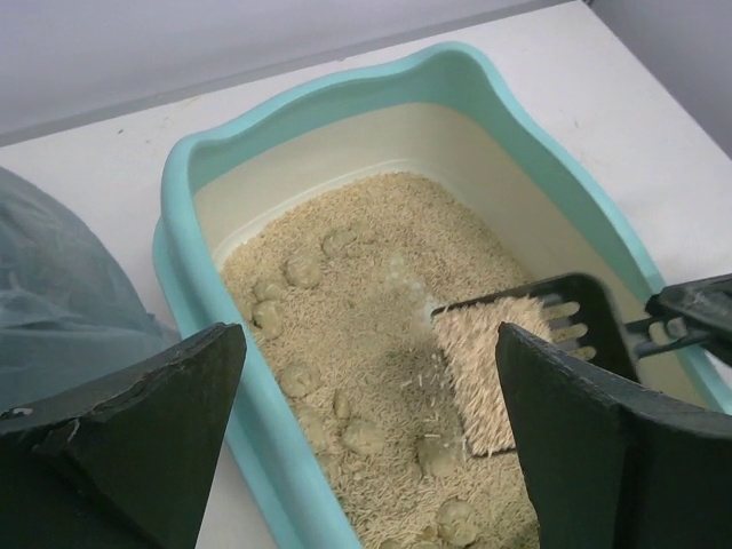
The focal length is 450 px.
Distance from the end of the fingers to the litter box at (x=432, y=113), please. Reply in plain English.

Around 33.4 centimetres to the litter box.

